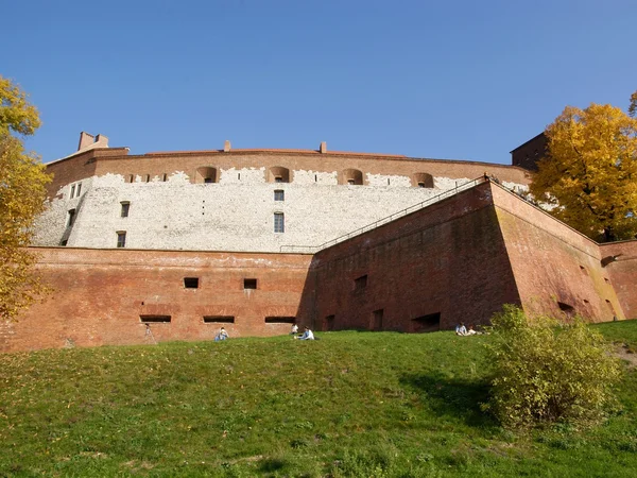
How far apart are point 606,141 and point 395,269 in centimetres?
1232

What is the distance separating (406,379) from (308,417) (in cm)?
292

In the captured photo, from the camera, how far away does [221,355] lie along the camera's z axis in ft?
55.1

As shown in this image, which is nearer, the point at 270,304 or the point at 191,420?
the point at 191,420

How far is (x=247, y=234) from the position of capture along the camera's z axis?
35.9 m

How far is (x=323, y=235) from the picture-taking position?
36.3 metres

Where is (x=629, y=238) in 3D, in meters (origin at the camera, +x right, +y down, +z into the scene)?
(14.31, -0.02, 27.66)

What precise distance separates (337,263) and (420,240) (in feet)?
17.0

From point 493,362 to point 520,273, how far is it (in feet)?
27.0

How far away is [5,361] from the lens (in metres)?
17.1

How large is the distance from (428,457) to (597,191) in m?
21.1

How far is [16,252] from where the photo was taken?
1617 cm

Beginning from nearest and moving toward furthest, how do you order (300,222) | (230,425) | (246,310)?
1. (230,425)
2. (246,310)
3. (300,222)

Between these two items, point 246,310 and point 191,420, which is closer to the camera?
point 191,420

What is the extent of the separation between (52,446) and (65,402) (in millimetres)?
2264

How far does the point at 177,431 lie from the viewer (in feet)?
39.3

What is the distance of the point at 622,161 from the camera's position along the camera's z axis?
89.8 feet

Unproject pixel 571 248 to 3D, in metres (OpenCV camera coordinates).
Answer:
(10.44, 0.37, 24.73)

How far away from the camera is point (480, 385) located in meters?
13.5

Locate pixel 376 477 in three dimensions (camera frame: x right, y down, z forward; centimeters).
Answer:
(90, 371, 933)

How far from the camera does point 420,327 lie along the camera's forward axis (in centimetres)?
2219

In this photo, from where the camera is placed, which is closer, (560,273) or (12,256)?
(12,256)

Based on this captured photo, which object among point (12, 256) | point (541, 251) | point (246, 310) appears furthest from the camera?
point (246, 310)
